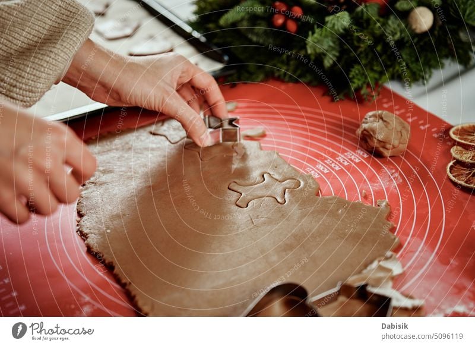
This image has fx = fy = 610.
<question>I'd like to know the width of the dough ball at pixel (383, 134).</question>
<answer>54 millimeters</answer>
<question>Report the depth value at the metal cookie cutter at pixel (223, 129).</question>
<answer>708 millimeters</answer>
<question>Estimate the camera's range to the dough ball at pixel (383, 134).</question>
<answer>655 millimeters</answer>
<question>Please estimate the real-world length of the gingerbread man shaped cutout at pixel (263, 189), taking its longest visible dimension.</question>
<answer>73 millimeters</answer>
